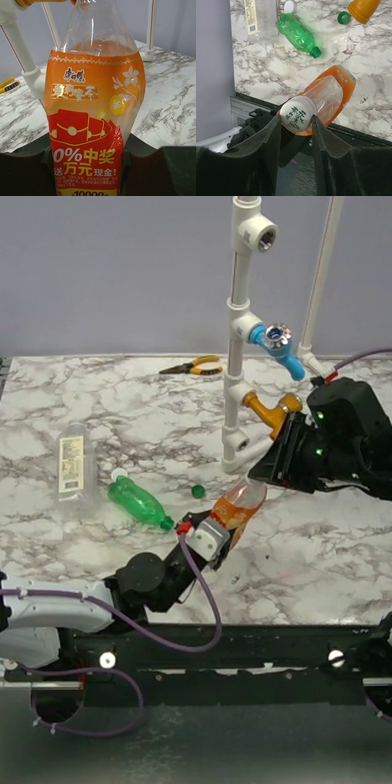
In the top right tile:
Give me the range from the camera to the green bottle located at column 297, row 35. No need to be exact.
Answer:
43 centimeters
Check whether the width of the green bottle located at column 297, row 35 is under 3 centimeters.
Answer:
No
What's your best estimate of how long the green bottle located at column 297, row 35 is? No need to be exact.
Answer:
16 centimeters
